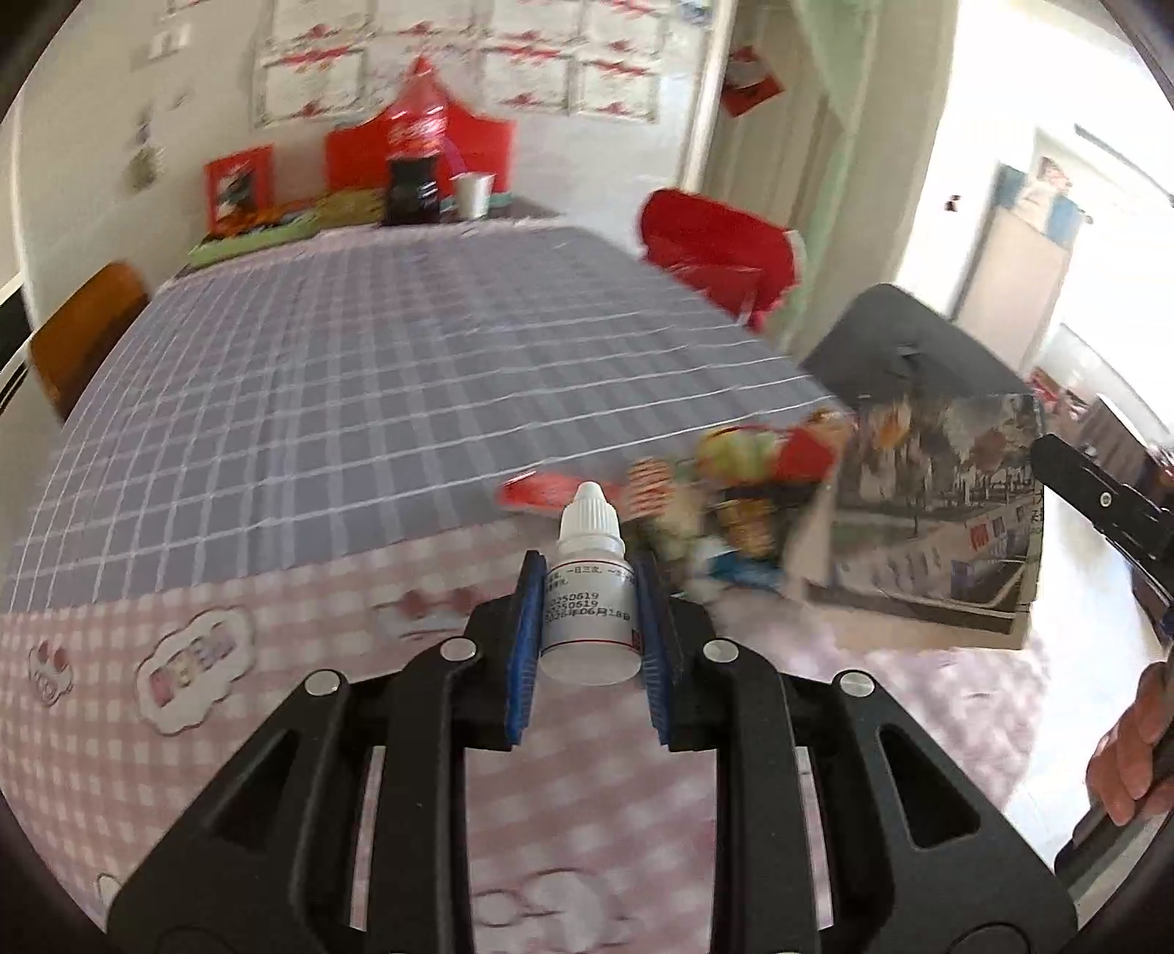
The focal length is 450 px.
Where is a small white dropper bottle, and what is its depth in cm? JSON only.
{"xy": [590, 596], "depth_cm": 10.2}
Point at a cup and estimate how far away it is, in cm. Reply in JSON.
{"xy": [468, 193], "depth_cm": 77.7}
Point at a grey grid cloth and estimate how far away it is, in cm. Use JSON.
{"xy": [367, 381], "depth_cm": 34.8}
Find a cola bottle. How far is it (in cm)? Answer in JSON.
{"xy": [416, 169], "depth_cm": 68.7}
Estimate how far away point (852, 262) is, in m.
1.741
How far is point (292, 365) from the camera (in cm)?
35.4
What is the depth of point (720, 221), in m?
0.924
